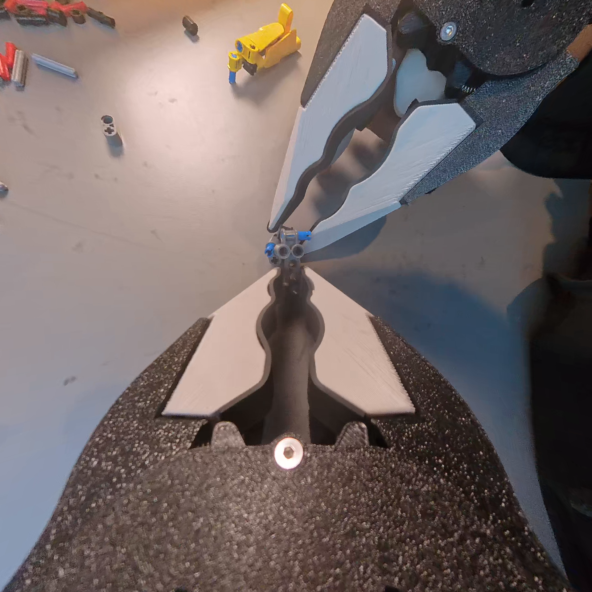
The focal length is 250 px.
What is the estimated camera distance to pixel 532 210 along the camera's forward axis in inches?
8.72

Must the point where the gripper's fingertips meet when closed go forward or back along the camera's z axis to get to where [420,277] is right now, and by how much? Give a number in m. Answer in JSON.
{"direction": "forward", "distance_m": 0.027}

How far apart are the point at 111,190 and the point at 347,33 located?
5.77 inches

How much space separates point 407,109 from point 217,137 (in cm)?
12.1

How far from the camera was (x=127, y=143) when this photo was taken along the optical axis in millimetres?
156

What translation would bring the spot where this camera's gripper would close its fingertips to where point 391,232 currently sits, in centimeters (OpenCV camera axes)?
(7.1, -3.3, 3.1)

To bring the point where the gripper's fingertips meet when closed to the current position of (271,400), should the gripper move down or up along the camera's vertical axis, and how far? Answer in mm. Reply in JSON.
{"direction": "down", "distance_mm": 48}

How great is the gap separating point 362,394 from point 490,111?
126 mm

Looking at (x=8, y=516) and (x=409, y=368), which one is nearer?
(x=409, y=368)

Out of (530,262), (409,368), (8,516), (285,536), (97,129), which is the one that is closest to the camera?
(285,536)

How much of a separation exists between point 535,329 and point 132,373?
0.276 metres

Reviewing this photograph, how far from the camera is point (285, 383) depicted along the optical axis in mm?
143

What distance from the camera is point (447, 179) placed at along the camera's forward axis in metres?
0.114

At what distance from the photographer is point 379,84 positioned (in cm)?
11.0

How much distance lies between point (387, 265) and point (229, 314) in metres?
0.124

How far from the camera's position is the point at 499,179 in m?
0.221

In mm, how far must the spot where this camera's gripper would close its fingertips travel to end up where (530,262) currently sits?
202

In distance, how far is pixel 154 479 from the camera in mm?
48

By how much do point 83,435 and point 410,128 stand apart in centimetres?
20.7

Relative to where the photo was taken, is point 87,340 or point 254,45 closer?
point 87,340

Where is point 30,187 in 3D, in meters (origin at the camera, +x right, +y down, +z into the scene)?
(-0.147, -0.060, 0.138)

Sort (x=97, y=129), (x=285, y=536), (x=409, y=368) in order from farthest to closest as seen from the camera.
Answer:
(x=97, y=129) → (x=409, y=368) → (x=285, y=536)

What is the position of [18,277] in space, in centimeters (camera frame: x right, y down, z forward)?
(-14.1, -1.0, 12.6)

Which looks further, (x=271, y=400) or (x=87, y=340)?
(x=87, y=340)

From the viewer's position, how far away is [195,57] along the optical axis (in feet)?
0.598

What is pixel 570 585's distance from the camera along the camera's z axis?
148 mm

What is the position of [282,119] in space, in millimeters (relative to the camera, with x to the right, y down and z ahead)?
(-10, -132, 186)
